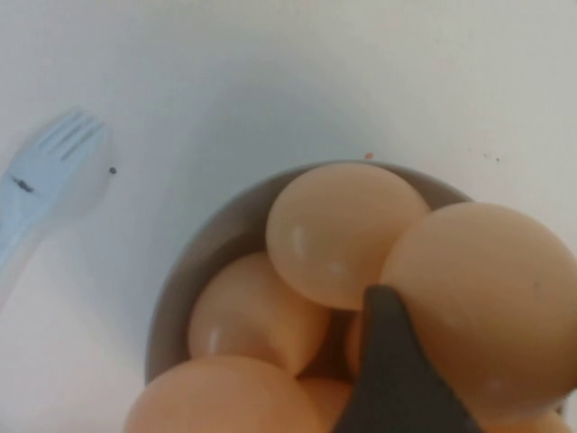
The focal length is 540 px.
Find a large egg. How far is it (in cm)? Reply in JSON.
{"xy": [247, 313], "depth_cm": 15.7}
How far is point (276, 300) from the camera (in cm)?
15.9
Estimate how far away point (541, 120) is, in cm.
21.4
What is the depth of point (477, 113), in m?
0.218
